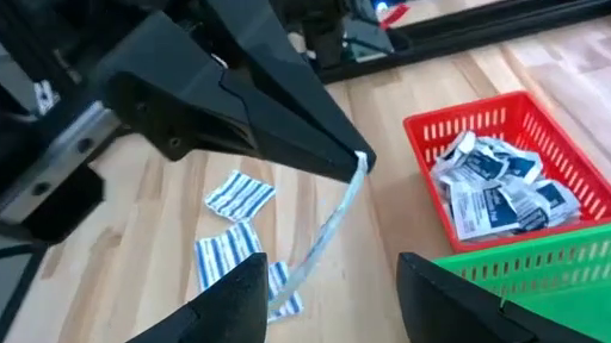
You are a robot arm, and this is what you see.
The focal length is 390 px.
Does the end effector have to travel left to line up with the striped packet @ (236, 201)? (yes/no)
Yes

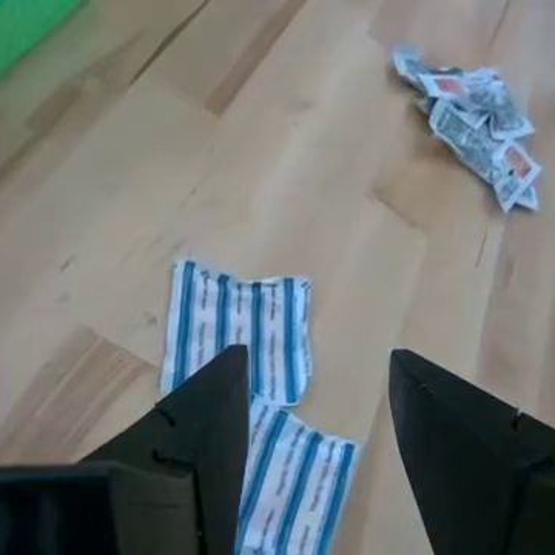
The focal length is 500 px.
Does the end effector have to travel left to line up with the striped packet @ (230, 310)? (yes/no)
Yes

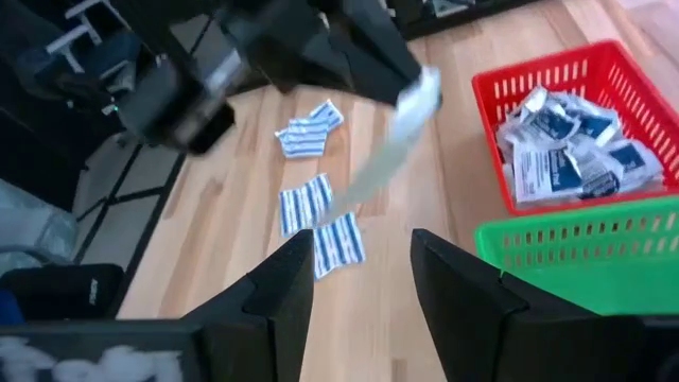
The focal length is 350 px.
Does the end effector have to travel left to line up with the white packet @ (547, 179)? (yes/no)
No

